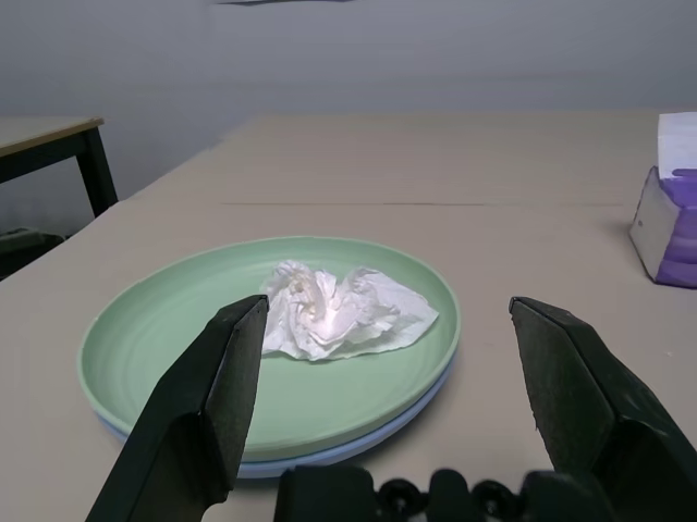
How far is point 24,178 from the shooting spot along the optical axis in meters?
1.706

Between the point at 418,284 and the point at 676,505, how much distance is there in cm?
19.5

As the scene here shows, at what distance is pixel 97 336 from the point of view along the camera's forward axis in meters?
0.216

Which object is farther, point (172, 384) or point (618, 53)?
point (618, 53)

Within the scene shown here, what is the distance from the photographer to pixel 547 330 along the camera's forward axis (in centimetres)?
9.8

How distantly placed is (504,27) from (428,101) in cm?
29.2

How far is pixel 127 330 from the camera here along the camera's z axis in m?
0.237

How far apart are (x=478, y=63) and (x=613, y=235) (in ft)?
3.615

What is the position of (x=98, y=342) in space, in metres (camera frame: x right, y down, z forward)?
(-0.126, 0.040, 0.214)

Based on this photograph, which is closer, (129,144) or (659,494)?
(659,494)

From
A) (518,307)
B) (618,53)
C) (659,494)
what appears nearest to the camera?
(659,494)

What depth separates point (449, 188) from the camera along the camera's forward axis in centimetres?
49.4

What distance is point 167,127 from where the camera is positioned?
57.30 inches

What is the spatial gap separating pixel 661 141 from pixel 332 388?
0.293 meters

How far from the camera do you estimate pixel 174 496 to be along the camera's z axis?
0.228 ft

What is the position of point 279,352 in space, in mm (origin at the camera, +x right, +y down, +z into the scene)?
(-36, 47, 224)

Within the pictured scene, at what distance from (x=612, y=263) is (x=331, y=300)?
23.3 cm

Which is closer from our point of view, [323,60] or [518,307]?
[518,307]

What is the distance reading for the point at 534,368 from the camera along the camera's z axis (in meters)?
0.103

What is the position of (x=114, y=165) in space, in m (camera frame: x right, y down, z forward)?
(-0.845, -0.350, 1.535)

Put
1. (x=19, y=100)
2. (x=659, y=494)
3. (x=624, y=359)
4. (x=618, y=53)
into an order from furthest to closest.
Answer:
(x=19, y=100) → (x=618, y=53) → (x=624, y=359) → (x=659, y=494)

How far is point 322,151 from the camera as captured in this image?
26.53 inches

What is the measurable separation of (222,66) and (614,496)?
1.504m
